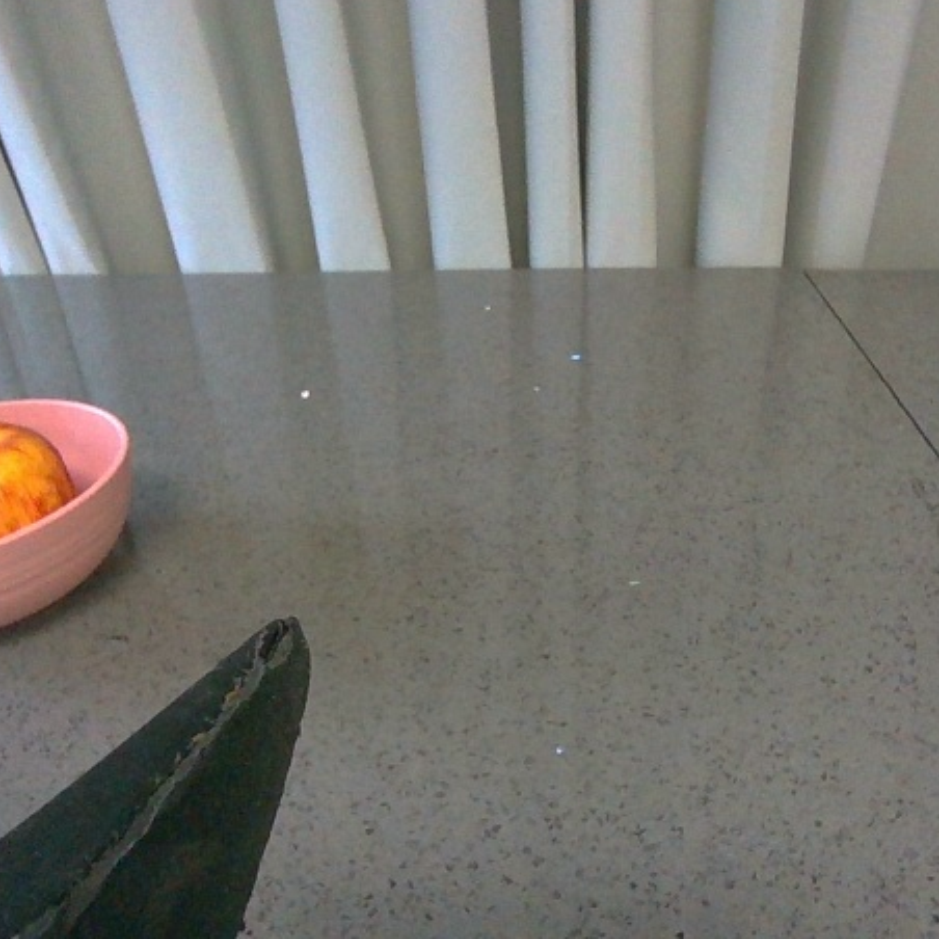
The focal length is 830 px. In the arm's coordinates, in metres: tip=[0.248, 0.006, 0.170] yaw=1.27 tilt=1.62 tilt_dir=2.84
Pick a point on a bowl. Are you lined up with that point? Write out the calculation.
Bowl: at (9, 568)
Where the gripper would land if lowered straight down: below the picture
Gap right in the picture ≈ -0.200 m
Gap up in the picture ≈ 0.157 m
Picture right, in the arm's axes = (cos(yaw), sin(yaw)) = (cos(1.27), sin(1.27)) = (0.296, 0.955)
Picture up, in the arm's axes = (-sin(yaw), cos(yaw)) = (-0.955, 0.296)
Move = gap right × picture right + gap up × picture up = -0.200 × (0.296, 0.955) + 0.157 × (-0.955, 0.296) = (-0.209, -0.145) m
New position = tip + move = (0.248, 0.006) + (-0.209, -0.145) = (0.039, -0.139) m
Distance to move = √((-0.209)² + (-0.145)²) = 0.254 m
Lined up (within 0.02 m)? 0.254 ≥ 0.02, so no
